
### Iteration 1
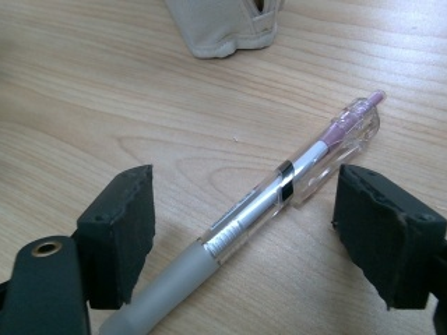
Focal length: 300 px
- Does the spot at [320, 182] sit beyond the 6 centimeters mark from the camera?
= Yes
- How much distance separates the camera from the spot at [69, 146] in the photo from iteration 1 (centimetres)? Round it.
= 14
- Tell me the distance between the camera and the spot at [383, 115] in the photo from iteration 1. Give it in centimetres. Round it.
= 13

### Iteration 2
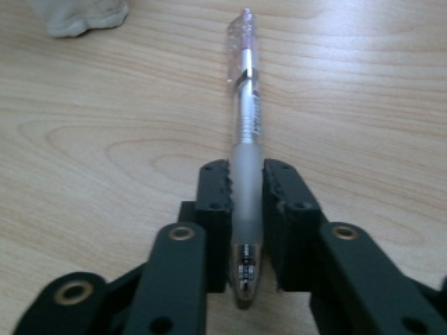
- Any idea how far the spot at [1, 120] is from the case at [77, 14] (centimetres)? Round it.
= 7

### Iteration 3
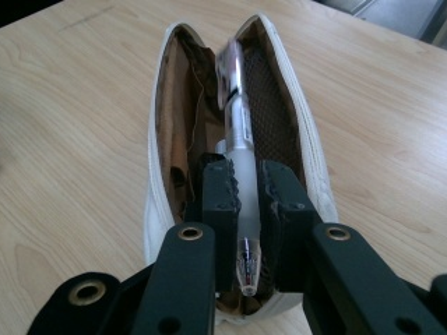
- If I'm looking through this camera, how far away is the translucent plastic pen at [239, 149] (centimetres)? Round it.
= 13
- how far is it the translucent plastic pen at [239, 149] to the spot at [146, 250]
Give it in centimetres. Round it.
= 6
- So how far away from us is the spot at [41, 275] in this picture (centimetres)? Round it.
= 22
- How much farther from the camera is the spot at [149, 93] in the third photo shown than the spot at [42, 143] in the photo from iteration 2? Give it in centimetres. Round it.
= 20
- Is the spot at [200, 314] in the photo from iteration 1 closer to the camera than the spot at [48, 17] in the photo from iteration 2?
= Yes
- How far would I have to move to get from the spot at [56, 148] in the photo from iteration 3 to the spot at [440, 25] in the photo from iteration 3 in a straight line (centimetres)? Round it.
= 167
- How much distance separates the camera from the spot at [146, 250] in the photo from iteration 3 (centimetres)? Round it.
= 12
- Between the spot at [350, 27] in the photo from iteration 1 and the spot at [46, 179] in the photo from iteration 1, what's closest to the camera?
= spot at [46, 179] in the photo from iteration 1
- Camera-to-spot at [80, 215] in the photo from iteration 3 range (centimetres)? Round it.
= 25
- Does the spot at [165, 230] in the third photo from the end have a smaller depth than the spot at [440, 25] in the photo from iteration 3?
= Yes
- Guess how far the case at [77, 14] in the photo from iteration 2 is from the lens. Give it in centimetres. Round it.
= 16
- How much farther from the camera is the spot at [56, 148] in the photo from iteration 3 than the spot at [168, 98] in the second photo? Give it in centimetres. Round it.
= 15
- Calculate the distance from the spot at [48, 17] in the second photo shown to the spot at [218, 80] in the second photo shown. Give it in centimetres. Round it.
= 10
